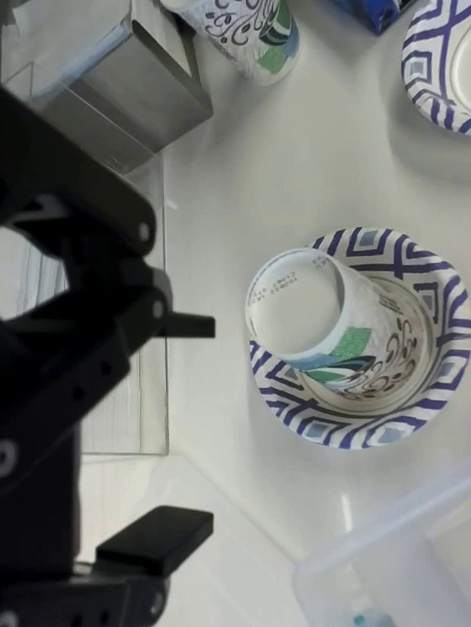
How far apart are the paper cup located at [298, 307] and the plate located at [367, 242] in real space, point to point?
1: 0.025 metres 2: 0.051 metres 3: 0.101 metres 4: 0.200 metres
3
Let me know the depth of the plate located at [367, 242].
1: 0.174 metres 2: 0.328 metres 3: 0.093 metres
2
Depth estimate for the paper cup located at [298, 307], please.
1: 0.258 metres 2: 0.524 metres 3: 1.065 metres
1
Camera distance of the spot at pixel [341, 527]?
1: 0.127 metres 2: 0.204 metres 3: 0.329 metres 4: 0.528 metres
3
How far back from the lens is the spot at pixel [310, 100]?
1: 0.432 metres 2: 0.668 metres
1
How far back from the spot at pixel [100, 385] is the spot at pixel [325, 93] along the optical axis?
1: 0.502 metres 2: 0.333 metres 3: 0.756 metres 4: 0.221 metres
2
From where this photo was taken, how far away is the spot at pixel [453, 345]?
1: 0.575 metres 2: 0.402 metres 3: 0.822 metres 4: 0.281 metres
4
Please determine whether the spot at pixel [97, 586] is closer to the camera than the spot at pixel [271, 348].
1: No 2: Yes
2
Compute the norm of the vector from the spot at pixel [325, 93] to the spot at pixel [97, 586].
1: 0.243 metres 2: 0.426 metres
2
